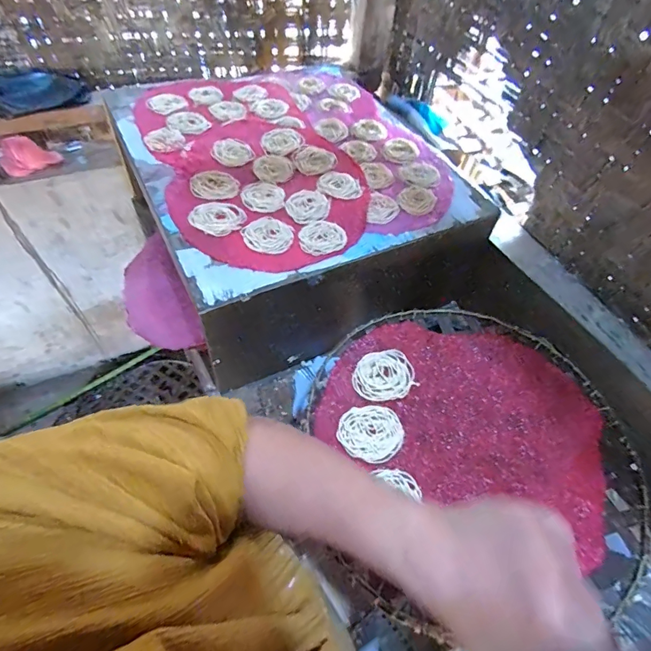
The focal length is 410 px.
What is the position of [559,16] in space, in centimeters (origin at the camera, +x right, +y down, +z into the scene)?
(40.7, -53.7, 70.4)

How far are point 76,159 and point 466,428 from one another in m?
1.097

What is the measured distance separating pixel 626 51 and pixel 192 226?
714mm

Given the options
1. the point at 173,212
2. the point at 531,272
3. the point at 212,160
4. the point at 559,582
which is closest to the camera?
the point at 559,582

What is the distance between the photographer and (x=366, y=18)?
1.067m

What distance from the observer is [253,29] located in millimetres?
1050

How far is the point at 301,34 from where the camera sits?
1.094 m

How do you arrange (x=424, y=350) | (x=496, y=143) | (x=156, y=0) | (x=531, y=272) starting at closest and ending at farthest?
(x=424, y=350), (x=531, y=272), (x=156, y=0), (x=496, y=143)

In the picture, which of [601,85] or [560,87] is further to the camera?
[560,87]

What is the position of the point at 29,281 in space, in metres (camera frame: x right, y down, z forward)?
(-0.840, -0.125, 1.151)

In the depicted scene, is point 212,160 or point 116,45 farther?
point 116,45

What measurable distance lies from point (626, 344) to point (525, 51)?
1.923ft

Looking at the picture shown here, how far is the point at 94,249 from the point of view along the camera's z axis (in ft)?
3.786

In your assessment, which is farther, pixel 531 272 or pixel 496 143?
pixel 496 143

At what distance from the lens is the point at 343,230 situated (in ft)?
2.030

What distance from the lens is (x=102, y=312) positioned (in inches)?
53.40

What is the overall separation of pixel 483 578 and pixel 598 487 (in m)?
0.324

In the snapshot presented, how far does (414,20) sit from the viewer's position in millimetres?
1023

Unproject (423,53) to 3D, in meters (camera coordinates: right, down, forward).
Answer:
(0.248, -0.690, 1.027)

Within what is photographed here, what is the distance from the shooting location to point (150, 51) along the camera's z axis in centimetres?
99.9

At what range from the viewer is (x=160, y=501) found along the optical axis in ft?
0.742

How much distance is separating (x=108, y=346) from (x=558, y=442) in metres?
1.467

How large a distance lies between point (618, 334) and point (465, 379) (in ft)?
1.401
